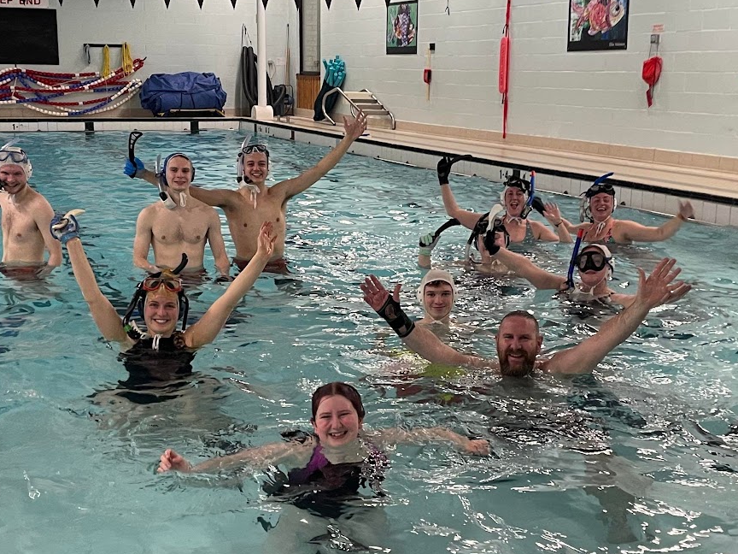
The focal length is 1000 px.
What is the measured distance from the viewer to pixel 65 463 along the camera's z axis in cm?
435

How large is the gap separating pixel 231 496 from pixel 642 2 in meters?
11.1

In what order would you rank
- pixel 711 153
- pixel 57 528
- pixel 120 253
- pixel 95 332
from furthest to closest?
pixel 711 153
pixel 120 253
pixel 95 332
pixel 57 528

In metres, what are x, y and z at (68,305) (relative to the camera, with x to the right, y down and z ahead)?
(-2.07, 0.20, 6.87)

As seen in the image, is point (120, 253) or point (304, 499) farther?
point (120, 253)

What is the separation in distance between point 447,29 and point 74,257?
14.9 m

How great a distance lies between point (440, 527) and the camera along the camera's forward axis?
12.5ft

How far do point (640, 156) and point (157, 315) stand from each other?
9988 millimetres

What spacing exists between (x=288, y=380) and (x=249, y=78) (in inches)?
815

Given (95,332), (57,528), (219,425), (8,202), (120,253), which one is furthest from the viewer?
(120,253)

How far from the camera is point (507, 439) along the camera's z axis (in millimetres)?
4562

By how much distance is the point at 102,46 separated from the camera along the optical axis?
2411 centimetres

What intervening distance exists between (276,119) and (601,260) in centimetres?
1682

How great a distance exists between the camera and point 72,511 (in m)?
3.91

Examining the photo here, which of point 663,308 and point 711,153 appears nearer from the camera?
point 663,308

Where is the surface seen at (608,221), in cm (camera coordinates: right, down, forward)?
(188, -43, 790)

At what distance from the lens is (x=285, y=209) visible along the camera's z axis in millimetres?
11764

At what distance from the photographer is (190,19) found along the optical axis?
81.7 feet

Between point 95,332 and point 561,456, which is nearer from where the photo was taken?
point 561,456

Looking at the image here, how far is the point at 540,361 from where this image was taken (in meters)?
5.29

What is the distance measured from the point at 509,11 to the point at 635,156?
4105 millimetres

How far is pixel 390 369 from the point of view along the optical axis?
5607mm

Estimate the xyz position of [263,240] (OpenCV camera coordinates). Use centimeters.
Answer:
(-48, -16, 453)
